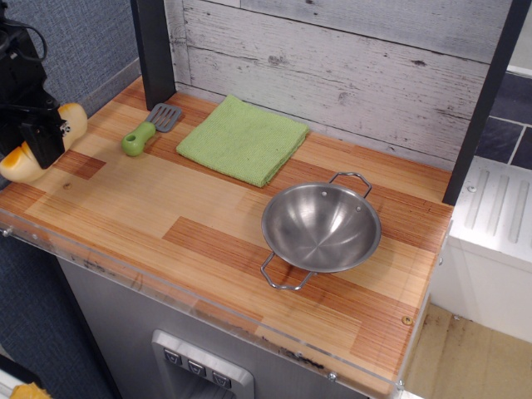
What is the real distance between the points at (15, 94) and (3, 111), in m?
0.029
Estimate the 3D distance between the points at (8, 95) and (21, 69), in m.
0.023
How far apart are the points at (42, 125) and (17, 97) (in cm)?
2.7
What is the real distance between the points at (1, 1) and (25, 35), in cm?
2.8
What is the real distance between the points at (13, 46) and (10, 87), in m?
0.031
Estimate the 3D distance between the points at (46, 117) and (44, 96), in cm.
1.9
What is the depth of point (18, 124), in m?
0.414
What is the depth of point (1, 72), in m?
0.378
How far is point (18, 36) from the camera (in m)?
0.384
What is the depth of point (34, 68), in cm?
40.6
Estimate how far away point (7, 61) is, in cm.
38.1
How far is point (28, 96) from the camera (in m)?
0.395
